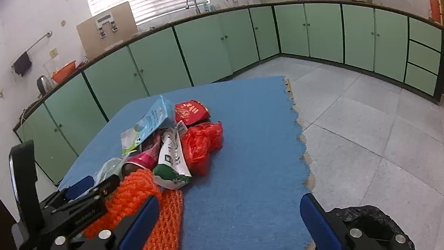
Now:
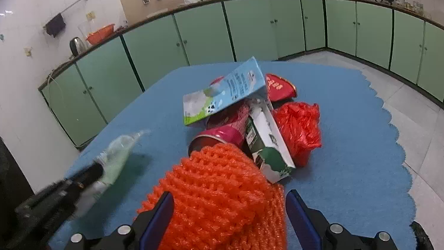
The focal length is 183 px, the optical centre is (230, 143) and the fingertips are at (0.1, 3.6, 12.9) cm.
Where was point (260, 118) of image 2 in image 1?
[165, 143]
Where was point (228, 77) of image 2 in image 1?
[148, 114]
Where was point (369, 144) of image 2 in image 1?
[268, 146]
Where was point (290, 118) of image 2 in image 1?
[189, 138]
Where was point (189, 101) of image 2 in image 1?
[124, 137]
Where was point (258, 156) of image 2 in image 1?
[154, 173]
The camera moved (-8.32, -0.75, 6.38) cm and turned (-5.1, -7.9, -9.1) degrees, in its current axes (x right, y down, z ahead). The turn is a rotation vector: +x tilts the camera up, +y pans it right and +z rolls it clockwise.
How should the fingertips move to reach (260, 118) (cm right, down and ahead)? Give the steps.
Match in image 1: (165, 143)
Lens distortion: small
Corrected for the turn = (165, 143) rotated by (5.1, 7.9, 9.1) degrees = (194, 119)
Shift in x = 194 − 260 = -66 px
Pixels from centre = 194 − 230 = -36 px
Depth = (focal length × move right − pixels from centre × move ahead) / shift = (183 × (-8.32) − (-36) × 6.38) / (-66) = (-1522.56 − (-229.68)) / (-66) = -1292.88 / (-66) = 19.6 cm
Right of the camera = (x − centre x) × depth / focal length = (260 − 230) × 19.6 / 183 = 3.2 cm
Down from the camera = (y − centre y) × depth / focal length = (118 − 143) × 19.6 / 183 = -2.7 cm
Offset = (right, down, depth) − fingertips = (3.2, -2.7, 19.6) − (0.1, 3.6, 12.9) = (3.1, -6.3, 6.7) cm
Between the fingers? no
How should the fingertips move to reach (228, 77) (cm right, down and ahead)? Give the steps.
Match in image 1: (148, 114)
Lens distortion: too large to triangulate
Depth ≈ 22.3 cm
Right of the camera ≈ -0.2 cm
Down from the camera ≈ -8.4 cm
Offset = (right, down, depth) − fingertips = (-0.2, -8.4, 22.3) − (0.1, 3.6, 12.9) = (-0.3, -12.0, 9.4) cm
Between the fingers? no
